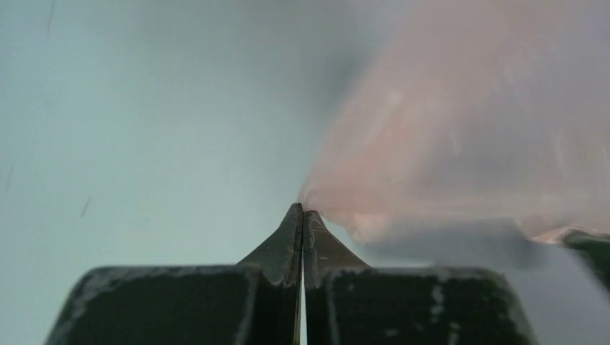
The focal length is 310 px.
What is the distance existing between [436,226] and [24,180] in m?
0.361

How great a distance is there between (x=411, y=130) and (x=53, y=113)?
333 mm

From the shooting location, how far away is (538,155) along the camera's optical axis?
23.8cm

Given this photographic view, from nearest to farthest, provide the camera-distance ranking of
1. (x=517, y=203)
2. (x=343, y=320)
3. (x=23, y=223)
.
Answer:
(x=343, y=320), (x=517, y=203), (x=23, y=223)

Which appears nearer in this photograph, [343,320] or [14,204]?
[343,320]

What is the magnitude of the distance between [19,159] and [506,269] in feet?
1.395

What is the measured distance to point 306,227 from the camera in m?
0.112

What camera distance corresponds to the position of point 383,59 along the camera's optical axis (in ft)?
0.811

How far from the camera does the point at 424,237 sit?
0.786 ft

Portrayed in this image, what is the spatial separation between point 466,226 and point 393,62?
14.1cm

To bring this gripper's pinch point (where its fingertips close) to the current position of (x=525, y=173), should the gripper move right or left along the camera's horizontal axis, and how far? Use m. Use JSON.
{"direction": "right", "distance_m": 0.172}

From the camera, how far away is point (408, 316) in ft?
0.099

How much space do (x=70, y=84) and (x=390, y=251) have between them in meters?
0.339

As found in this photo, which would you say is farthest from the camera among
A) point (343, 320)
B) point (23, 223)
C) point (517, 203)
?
point (23, 223)

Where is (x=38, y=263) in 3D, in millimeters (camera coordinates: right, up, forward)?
(-242, -81, 276)

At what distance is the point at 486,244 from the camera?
23.7 centimetres

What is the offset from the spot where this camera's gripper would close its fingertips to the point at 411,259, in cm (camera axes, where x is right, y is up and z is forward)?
(8.5, -5.0, 9.3)

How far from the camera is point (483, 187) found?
23.8 centimetres

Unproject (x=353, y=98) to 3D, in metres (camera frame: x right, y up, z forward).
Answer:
(0.038, 0.061, 0.250)

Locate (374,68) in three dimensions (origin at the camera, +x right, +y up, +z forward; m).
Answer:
(0.055, 0.085, 0.248)

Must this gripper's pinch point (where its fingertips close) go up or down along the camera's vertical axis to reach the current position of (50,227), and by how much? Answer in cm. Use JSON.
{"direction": "down", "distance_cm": 3.2}

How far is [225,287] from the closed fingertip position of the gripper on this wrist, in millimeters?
118

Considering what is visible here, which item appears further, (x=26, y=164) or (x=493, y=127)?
(x=26, y=164)

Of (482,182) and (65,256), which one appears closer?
(482,182)

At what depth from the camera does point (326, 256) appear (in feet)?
0.278

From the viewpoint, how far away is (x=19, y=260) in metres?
0.268
